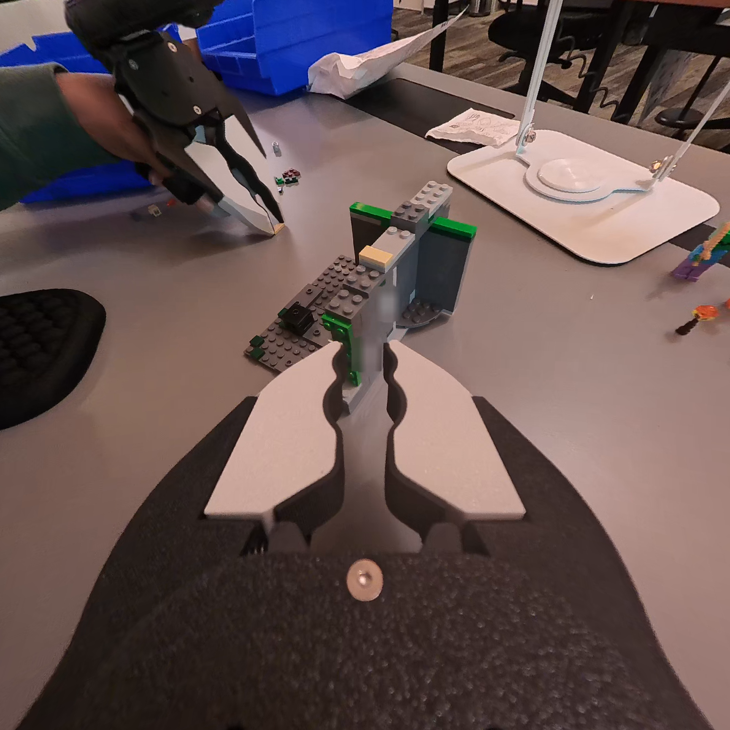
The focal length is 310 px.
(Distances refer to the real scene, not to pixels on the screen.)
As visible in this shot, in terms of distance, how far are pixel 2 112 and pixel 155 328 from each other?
0.615ft

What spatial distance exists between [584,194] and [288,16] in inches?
19.26

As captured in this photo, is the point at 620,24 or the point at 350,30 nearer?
the point at 350,30

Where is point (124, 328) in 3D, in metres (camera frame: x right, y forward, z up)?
(-0.201, 0.256, 0.030)

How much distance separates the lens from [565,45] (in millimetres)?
1278

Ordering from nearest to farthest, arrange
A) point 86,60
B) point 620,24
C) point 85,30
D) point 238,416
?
1. point 238,416
2. point 85,30
3. point 86,60
4. point 620,24

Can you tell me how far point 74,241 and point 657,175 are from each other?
597 mm

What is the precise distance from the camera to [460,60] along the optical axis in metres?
2.817

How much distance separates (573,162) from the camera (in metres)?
0.327

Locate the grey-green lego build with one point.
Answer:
[395,284]

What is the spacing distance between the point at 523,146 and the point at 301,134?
0.998 feet

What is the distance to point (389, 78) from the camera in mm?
553

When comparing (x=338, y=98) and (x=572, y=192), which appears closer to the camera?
(x=572, y=192)

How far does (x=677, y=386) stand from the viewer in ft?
0.638

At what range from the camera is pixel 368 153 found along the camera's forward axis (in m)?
0.399

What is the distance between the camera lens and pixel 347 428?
7.67 inches

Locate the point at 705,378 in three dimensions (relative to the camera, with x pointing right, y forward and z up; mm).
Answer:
(218, 196, -9)

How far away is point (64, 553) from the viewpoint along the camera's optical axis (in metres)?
0.167
